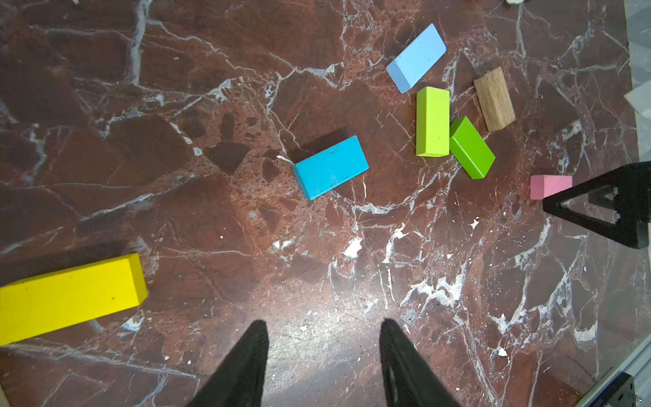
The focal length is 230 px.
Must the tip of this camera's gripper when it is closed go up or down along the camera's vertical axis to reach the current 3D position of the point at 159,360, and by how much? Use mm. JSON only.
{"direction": "down", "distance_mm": 55}

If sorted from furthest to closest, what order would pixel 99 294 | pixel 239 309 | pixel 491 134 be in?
pixel 491 134, pixel 239 309, pixel 99 294

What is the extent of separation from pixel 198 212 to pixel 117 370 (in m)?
0.11

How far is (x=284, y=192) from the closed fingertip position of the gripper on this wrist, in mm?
117

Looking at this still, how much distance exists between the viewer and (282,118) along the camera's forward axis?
18.9 centimetres

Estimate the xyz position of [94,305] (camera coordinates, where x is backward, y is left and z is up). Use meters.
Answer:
(-0.138, 0.140, -0.058)

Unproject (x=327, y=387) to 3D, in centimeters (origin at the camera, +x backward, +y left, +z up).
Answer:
(-20.7, -0.3, -15.7)

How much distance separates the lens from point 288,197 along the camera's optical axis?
19.2cm

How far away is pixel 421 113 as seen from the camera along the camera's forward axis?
0.23 m

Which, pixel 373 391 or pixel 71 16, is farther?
pixel 373 391

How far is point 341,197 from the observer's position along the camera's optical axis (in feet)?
0.69

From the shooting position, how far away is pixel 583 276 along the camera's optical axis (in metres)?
0.34

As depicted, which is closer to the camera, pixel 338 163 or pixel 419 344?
pixel 338 163

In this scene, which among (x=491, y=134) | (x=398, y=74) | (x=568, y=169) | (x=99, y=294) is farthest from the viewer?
(x=568, y=169)

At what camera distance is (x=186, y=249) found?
0.550ft

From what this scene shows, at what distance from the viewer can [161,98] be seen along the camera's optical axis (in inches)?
6.33

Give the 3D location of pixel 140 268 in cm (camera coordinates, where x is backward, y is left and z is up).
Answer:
(-15.6, 12.5, -4.2)

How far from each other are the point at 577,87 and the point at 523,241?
235 millimetres

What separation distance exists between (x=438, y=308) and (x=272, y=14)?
30.8cm

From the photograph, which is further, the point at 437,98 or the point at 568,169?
the point at 568,169

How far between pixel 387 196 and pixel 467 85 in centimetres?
15.9

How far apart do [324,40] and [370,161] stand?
0.353 feet

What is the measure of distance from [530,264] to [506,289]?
0.171 ft

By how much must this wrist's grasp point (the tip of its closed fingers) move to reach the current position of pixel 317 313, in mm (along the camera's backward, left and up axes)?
(-107, 6, -42)

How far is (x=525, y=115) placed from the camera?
11.56 inches

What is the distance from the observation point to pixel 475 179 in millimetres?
258

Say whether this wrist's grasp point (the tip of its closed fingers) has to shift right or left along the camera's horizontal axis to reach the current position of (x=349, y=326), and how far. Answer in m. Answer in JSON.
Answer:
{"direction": "right", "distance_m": 0.024}
